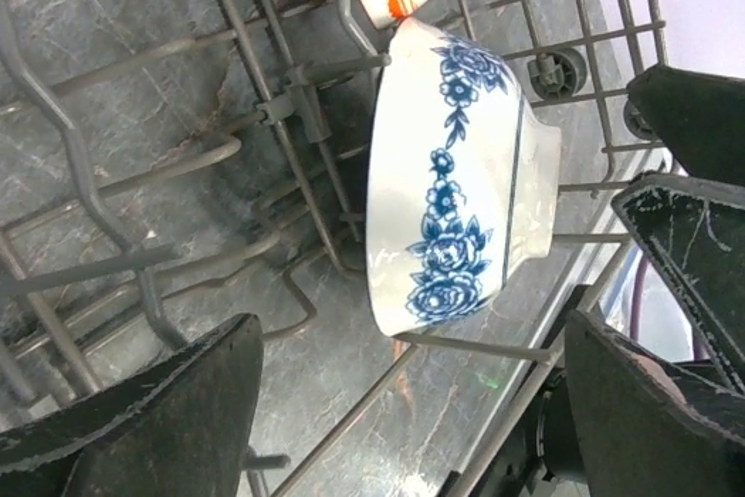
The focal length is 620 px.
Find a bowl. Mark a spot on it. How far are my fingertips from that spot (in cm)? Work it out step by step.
Where the fingertips would meet: pixel (410, 327), depth ≈ 14.9 cm
Bowl: pixel (464, 149), depth ≈ 18.4 cm
Ahead = object depth − fingertip depth = 18.4 − 14.9 = 3.5 cm
Right of the fingertips ≈ 1.6 cm
Down from the fingertips ≈ -4.9 cm
Total distance = √(ahead² + right² + down²) = √(3.5² + 1.6² + (-4.9)²) = 6.2 cm
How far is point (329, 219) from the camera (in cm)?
25.4
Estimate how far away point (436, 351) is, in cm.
31.0
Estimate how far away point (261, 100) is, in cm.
22.7
